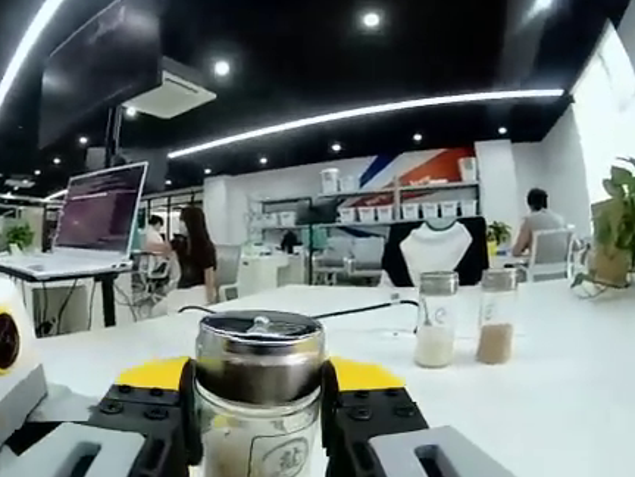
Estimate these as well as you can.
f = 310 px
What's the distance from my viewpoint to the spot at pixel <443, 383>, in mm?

314 mm.

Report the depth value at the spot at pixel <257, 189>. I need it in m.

5.693 m.

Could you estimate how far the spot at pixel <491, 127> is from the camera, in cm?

453.0 cm.

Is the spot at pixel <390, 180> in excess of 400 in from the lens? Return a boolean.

False

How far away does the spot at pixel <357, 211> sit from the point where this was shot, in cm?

536.1 cm.

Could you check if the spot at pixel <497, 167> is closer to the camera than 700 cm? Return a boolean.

True

